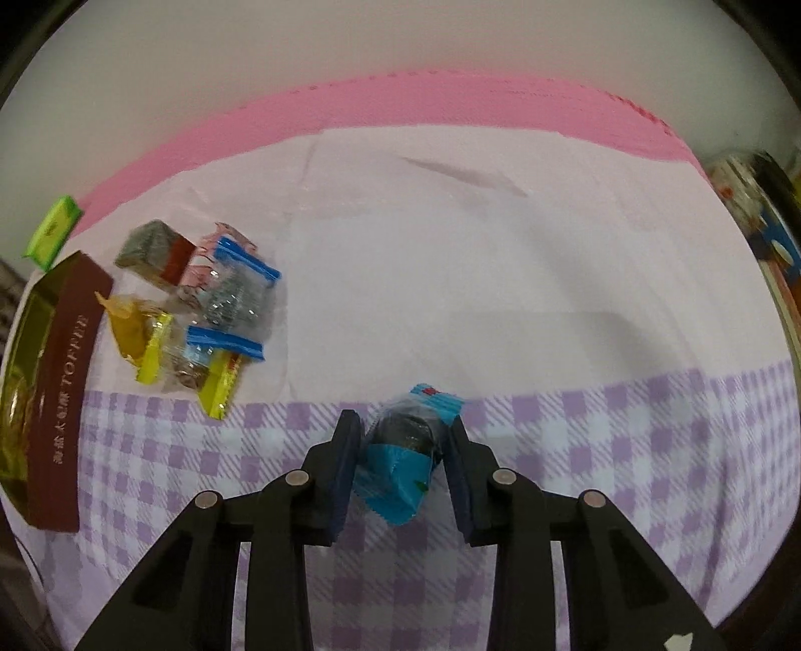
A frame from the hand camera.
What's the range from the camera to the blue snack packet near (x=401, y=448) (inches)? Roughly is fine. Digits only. 4
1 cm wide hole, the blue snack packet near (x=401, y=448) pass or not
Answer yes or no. No.
